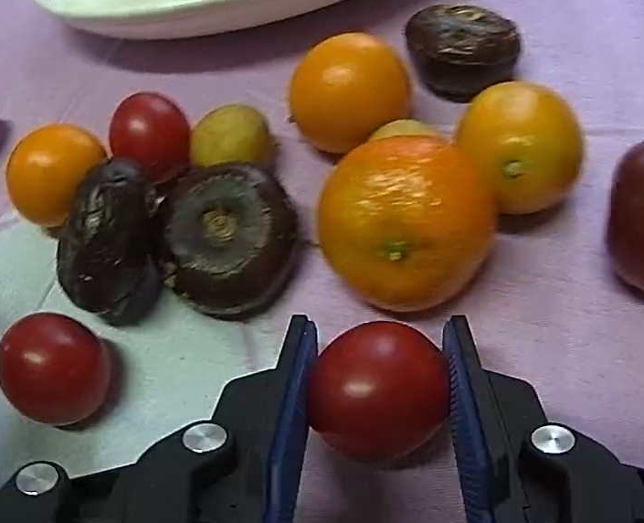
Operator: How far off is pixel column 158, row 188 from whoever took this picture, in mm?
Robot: 177 mm
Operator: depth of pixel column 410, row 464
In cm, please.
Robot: 12.6 cm
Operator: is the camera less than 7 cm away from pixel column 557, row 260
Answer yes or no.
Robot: no
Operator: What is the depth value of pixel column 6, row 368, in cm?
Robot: 13.3 cm
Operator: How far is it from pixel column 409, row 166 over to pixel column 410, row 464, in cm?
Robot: 7.0 cm
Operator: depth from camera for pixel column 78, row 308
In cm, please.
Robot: 15.4 cm
